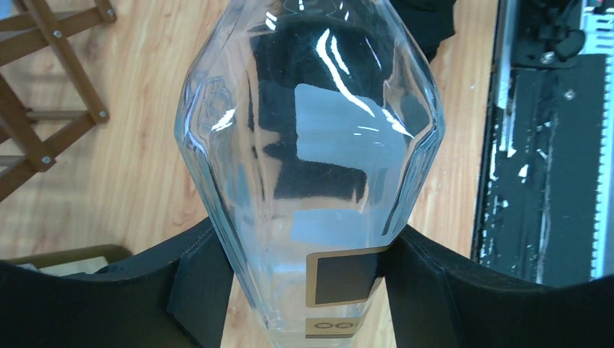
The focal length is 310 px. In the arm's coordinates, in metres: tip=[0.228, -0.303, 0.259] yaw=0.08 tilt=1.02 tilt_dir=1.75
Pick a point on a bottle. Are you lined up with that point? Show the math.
Bottle: pixel (310, 123)
Going straight down, the gripper lands at: (311, 216)
Error right in the picture ≈ 0.013 m
Error up in the picture ≈ 0.018 m
Picture right, in the arm's axes = (cos(yaw), sin(yaw)) = (cos(0.08), sin(0.08)) = (0.997, 0.080)
Picture up, in the arm's axes = (-sin(yaw), cos(yaw)) = (-0.080, 0.997)
Move = error right · picture right + error up · picture up = 0.013 · (0.997, 0.080) + 0.018 · (-0.080, 0.997) = (0.012, 0.019) m
Goal = tip + move = (0.228, -0.303) + (0.012, 0.019) = (0.240, -0.284) m
Length of the move = √(0.012² + 0.019²) = 0.022 m
Lined up (within 0.02 m)? 0.022 ≥ 0.02, so no
